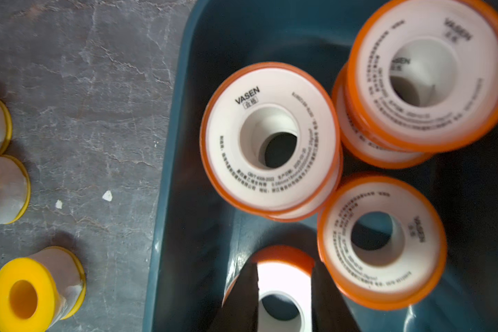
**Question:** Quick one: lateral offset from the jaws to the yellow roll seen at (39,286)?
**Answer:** Left: 18.0 centimetres

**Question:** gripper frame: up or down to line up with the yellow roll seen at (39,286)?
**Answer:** Down

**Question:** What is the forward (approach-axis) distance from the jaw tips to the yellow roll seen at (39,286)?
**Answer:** 4.7 centimetres

